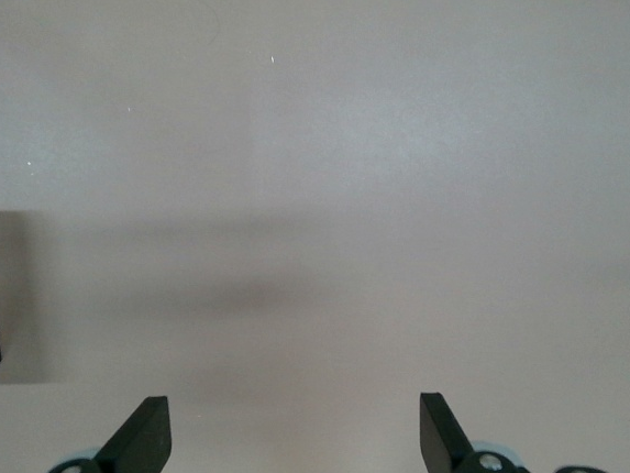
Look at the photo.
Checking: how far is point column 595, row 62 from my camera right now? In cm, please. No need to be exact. 54cm
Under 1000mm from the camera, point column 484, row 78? yep
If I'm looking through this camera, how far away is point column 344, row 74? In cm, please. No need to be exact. 55cm
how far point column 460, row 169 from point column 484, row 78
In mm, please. 119mm
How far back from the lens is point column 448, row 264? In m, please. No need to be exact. 0.59m
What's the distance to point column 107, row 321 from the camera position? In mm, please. 613mm
